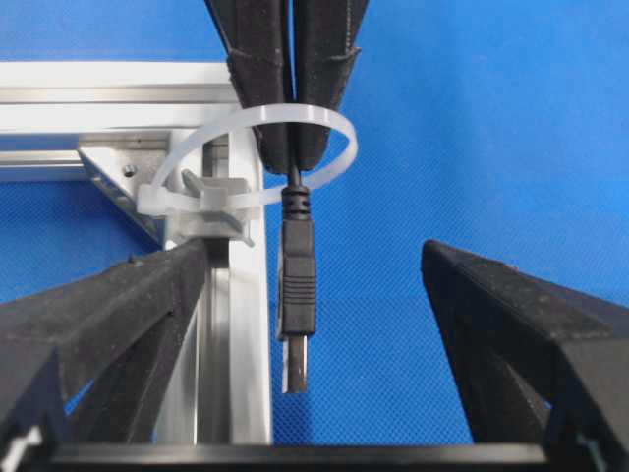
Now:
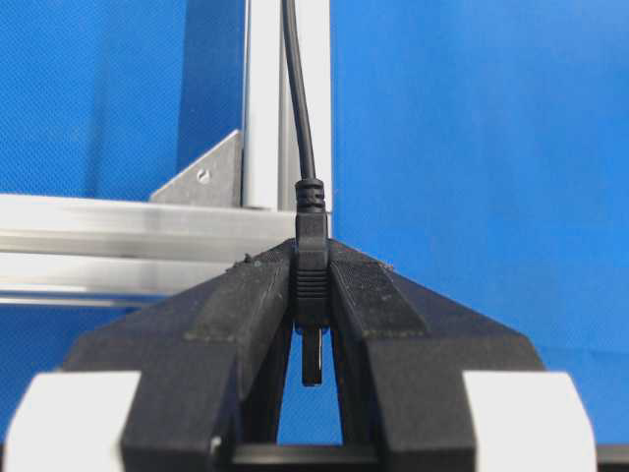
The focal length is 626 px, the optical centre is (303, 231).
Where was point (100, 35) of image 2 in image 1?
out of view
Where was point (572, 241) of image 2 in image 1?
out of view
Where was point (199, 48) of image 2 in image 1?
out of view
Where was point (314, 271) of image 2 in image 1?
moved
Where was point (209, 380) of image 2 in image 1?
on the gripper
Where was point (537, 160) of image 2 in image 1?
out of view
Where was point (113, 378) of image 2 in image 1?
out of view
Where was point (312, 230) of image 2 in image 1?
moved
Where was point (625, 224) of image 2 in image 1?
out of view
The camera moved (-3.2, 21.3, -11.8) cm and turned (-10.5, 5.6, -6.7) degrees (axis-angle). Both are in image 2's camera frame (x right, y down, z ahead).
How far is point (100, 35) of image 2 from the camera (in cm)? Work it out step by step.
Match in image 1: out of view, so can't triangulate
Depth by eye ≈ 25.0 cm
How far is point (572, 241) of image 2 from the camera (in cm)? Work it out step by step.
Match in image 1: out of view, so can't triangulate
Depth by eye ≈ 26.7 cm
